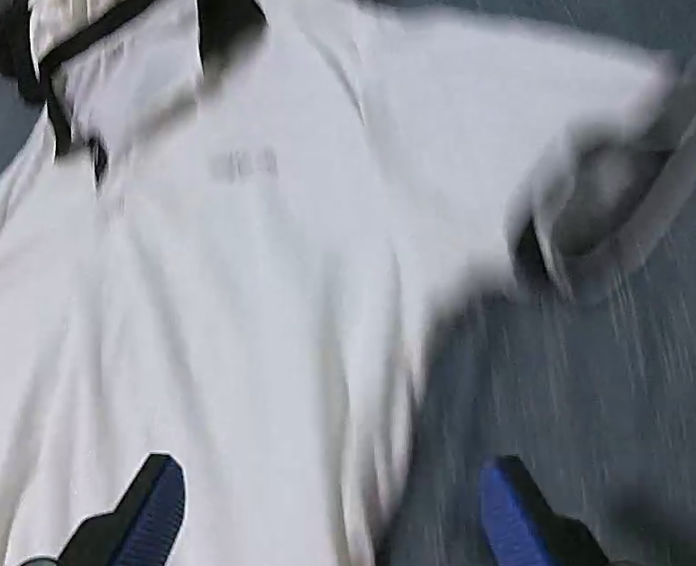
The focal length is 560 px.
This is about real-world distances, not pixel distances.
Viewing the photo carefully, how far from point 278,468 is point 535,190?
0.163 meters

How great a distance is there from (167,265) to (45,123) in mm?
288

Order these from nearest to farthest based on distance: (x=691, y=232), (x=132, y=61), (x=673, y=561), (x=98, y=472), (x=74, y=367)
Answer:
(x=673, y=561)
(x=691, y=232)
(x=98, y=472)
(x=74, y=367)
(x=132, y=61)

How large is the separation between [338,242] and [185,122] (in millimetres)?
173

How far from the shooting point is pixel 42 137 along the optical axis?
474 millimetres

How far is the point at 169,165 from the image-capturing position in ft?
1.190

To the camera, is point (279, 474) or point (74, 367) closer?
point (279, 474)

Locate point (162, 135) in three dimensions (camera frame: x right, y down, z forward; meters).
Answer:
(-0.131, -0.106, 0.371)

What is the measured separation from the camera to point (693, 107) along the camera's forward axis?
0.736 ft

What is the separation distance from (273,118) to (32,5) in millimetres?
382

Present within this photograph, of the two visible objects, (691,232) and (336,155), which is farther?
(336,155)

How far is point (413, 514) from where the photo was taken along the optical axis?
204mm

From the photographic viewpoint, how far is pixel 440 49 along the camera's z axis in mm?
302

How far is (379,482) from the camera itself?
0.211 m

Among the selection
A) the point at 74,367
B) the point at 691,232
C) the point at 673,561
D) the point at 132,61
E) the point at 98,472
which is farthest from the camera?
the point at 132,61

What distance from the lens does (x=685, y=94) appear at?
0.753ft

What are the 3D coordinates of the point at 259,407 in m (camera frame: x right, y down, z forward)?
(-0.040, 0.057, 0.246)

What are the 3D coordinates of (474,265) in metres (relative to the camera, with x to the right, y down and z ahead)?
(0.052, -0.007, 0.223)

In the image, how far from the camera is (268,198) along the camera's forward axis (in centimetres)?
30.7

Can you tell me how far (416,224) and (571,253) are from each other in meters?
0.071

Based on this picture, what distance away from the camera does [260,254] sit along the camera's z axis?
29.1 centimetres

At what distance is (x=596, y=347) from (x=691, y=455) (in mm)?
58

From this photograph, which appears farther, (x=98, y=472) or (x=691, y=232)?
(x=98, y=472)
